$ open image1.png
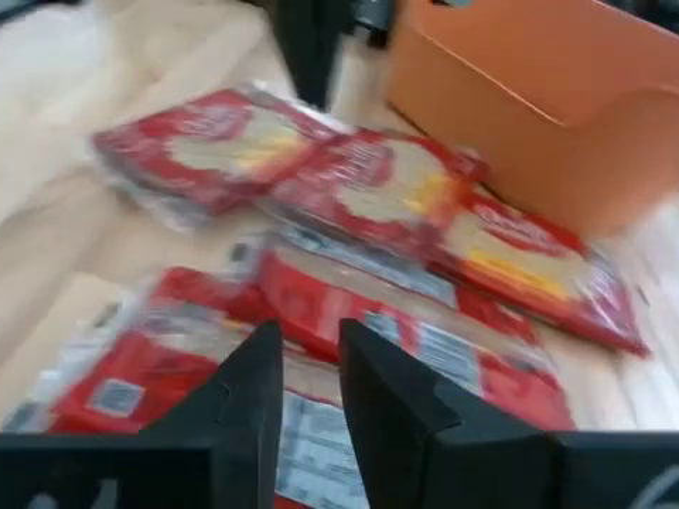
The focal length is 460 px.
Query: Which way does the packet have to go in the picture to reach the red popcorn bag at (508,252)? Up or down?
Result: down
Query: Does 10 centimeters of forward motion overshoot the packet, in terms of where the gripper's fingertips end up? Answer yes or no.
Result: no
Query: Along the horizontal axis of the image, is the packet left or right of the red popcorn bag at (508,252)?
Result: left
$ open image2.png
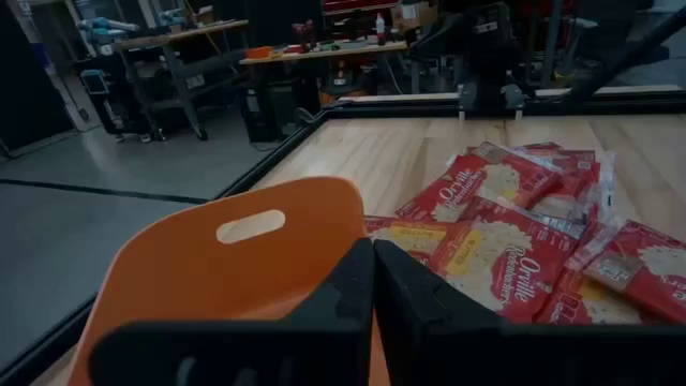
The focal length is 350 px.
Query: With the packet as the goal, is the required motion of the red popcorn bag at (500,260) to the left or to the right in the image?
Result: right
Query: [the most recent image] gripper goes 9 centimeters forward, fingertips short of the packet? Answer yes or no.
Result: yes
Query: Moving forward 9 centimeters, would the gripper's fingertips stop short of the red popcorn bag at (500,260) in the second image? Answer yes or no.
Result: yes
